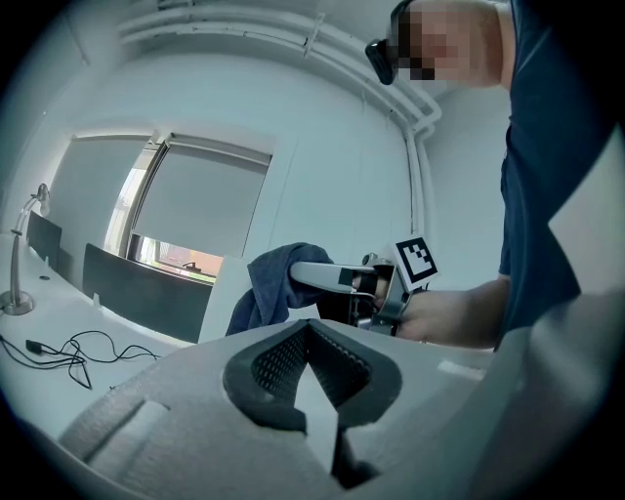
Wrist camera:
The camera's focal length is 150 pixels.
> What's the distance to pixel (x=312, y=299) from the camera position?
18.2 centimetres or so.
> Is pixel (x=371, y=298) more in the foreground than pixel (x=329, y=194)?
yes
> Could you tell me how far apart pixel (x=215, y=265) and pixel (x=329, y=194) really are?
Best guess: 81.9 centimetres.
> For this image, determine the depth of pixel (x=208, y=264).
It's about 83.9 centimetres away.
> What is the distance between the camera and pixel (x=213, y=182)?
Pixel (x=213, y=182) sits about 72.1 centimetres away.
